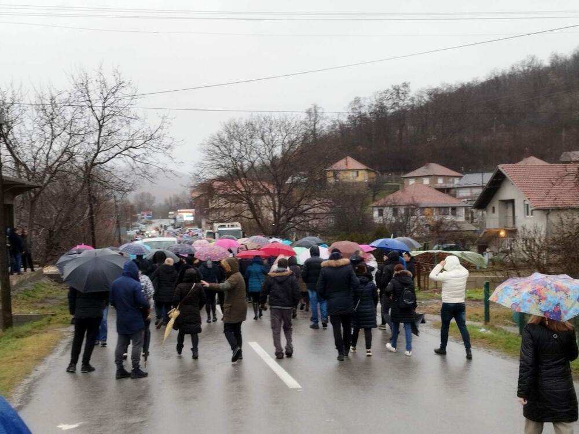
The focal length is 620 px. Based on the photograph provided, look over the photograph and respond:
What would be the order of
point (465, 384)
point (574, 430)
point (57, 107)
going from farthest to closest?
point (57, 107), point (465, 384), point (574, 430)

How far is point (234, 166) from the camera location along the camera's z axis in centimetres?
5059

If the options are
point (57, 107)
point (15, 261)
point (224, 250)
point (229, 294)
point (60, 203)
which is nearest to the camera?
point (229, 294)

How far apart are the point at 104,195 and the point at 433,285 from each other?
18153mm

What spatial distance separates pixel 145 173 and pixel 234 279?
18372mm

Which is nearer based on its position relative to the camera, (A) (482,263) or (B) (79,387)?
(B) (79,387)

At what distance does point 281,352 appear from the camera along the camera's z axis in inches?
419

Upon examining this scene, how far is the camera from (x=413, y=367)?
9945 millimetres

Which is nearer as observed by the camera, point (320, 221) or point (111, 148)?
point (111, 148)

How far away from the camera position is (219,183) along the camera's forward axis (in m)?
49.9

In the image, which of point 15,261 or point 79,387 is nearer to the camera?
point 79,387

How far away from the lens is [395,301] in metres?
11.1

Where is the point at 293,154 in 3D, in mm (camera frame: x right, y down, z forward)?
(309, -5155, 50625)

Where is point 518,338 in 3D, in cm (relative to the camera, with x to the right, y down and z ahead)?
(460, 244, 1240)

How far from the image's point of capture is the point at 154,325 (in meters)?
15.2

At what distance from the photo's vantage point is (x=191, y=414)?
7449 mm

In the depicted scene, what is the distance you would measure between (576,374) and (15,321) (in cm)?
1432

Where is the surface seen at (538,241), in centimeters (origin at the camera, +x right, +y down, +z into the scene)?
(865, 83, 2142)

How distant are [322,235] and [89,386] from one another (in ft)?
137

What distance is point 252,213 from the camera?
51.3 metres

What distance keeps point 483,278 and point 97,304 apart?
2292 cm

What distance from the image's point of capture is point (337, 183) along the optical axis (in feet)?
197

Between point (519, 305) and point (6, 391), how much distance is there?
724 cm
